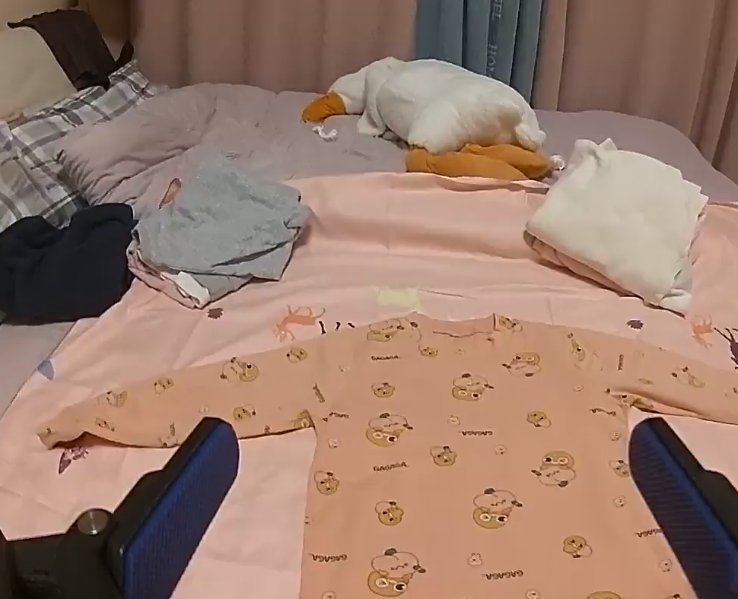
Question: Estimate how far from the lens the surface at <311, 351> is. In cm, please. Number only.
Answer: 58.8

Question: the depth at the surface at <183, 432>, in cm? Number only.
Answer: 48.0

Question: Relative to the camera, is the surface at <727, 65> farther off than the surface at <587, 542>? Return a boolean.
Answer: True

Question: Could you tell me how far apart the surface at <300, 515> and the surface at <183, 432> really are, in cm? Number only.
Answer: 17.1

